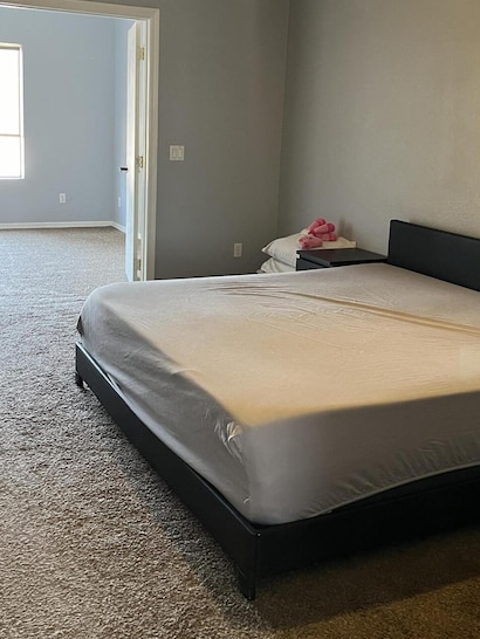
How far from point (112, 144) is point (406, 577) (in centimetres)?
734

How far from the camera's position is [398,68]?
402 cm

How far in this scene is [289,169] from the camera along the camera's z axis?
5350 mm

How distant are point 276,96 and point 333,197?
109cm

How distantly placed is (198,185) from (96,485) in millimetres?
3159

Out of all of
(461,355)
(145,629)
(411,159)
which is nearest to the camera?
(145,629)

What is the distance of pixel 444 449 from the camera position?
214cm

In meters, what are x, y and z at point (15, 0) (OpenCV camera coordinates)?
(-1.52, -2.16, 4.33)

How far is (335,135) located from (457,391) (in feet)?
9.89

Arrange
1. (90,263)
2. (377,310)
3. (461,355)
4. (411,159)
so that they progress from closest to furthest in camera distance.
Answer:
(461,355) → (377,310) → (411,159) → (90,263)

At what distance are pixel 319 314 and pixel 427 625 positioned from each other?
4.35ft

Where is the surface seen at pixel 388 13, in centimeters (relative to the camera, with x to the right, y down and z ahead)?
(93, -193, 406)

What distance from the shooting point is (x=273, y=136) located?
5.37m

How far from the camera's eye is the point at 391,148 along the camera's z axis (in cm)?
416

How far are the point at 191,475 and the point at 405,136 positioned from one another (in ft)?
8.89

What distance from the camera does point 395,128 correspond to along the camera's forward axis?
4105 mm

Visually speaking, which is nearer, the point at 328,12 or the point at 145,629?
the point at 145,629

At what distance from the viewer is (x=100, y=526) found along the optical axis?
2.32 m

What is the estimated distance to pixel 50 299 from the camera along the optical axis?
16.7 ft

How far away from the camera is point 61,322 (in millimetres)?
4497

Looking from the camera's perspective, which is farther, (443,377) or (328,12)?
(328,12)

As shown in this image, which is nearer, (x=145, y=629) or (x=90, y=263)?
(x=145, y=629)

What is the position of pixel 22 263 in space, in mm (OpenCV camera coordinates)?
(-2041, -527, 6251)
